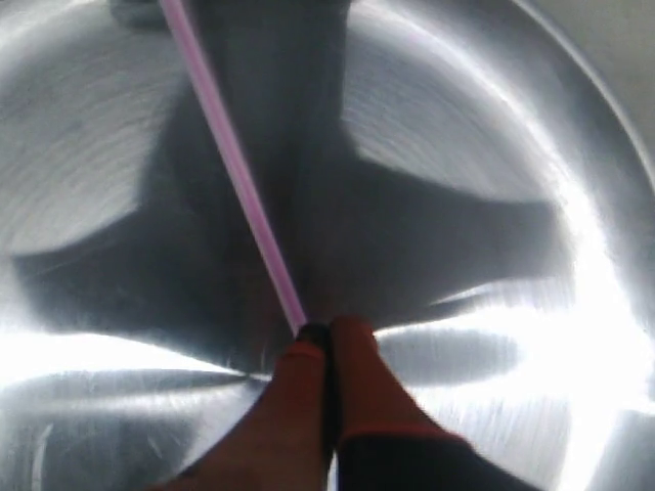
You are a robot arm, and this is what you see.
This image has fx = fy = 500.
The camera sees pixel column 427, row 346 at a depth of 13cm.
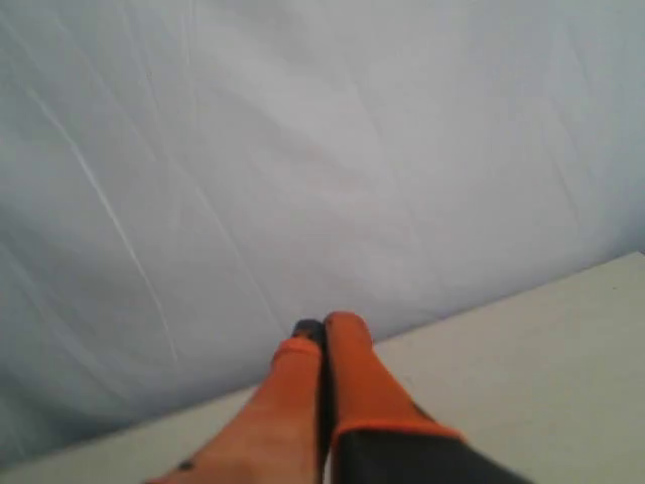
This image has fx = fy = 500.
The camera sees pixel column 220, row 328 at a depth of 75cm.
